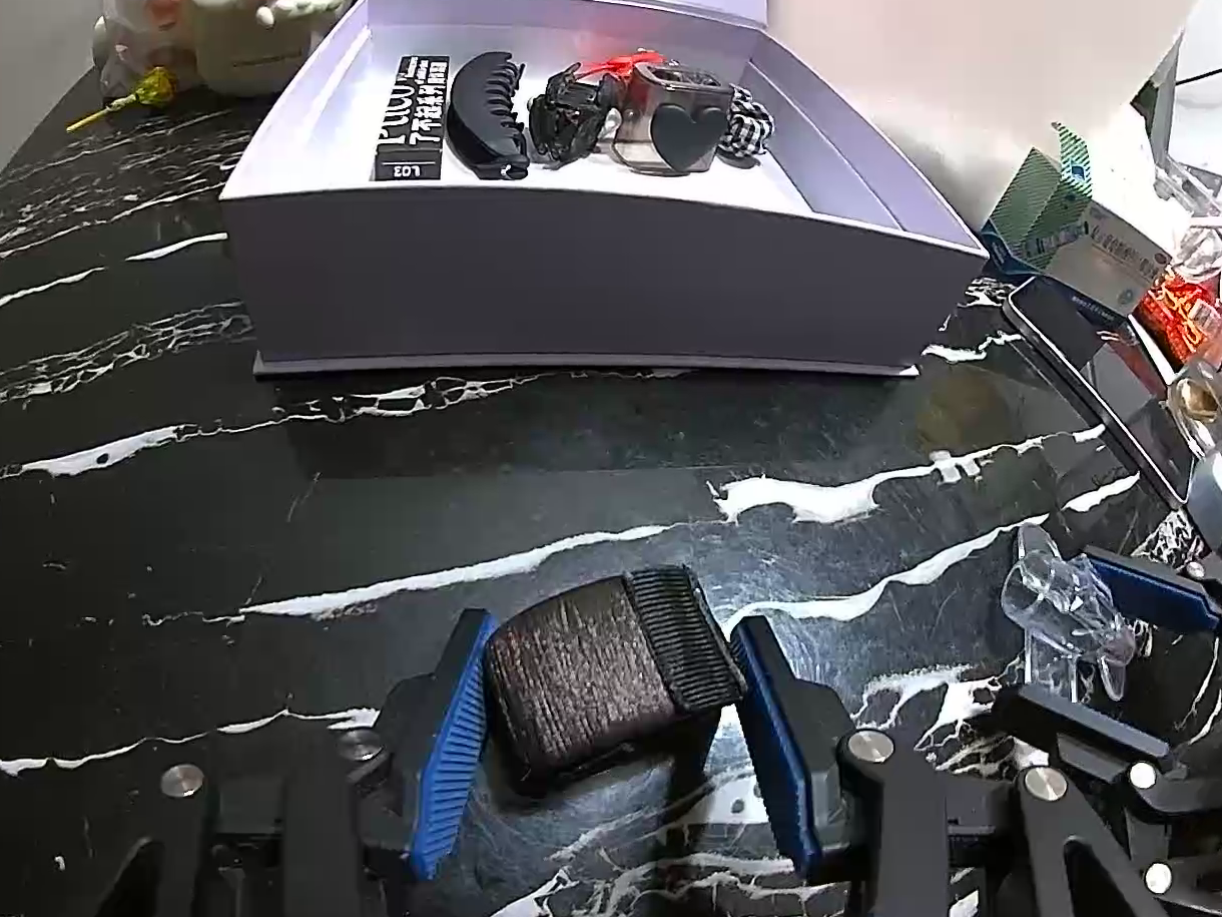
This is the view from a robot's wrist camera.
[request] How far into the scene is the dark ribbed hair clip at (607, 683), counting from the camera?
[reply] About 8.7 cm
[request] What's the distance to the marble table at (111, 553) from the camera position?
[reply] About 11.7 cm
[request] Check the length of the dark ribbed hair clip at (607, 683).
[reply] About 3.9 cm
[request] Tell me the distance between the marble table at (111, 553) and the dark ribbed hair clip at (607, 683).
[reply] About 12.9 cm
